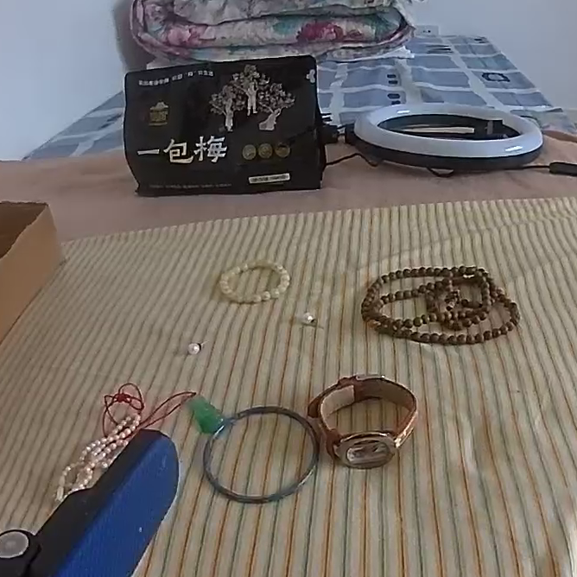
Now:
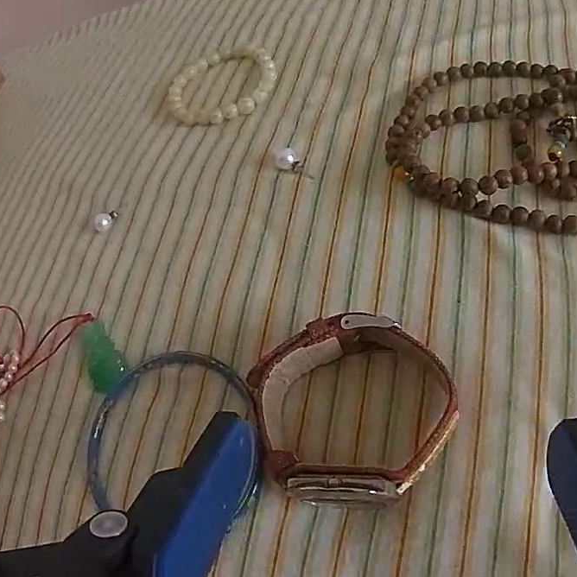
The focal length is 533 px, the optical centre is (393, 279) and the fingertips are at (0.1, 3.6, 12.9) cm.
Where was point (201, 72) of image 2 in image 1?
[238, 273]
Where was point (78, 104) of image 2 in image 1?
[147, 285]
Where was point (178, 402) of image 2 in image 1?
[261, 432]
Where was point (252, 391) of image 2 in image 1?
[308, 419]
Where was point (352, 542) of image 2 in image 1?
[372, 480]
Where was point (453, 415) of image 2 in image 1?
[414, 419]
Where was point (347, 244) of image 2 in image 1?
[347, 355]
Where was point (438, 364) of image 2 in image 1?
[405, 391]
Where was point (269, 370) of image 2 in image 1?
[319, 403]
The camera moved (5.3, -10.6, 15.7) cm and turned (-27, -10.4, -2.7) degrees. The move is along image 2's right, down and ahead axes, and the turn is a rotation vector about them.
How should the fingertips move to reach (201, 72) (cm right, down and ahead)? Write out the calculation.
Match in image 1: (238, 273)
Lens distortion: too large to triangulate
Estimated depth ≈ 25.7 cm
Right of the camera ≈ -10.3 cm
Down from the camera ≈ -11.1 cm
From the fingertips = (right, down, depth) − fingertips = (-10.3, -11.1, 25.7) − (0.1, 3.6, 12.9) = (-10.4, -14.7, 12.8) cm
Is that point where the fingertips would close? no
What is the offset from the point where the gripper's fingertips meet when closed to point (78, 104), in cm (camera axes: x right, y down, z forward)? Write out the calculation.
Match in image 1: (147, 285)
Lens distortion: too large to triangulate
Estimated depth ≈ 26.2 cm
Right of the camera ≈ -18.6 cm
Down from the camera ≈ -10.3 cm
From the fingertips = (right, down, depth) − fingertips = (-18.6, -10.3, 26.2) − (0.1, 3.6, 12.9) = (-18.7, -13.9, 13.3) cm
Is that point where the fingertips would close? no
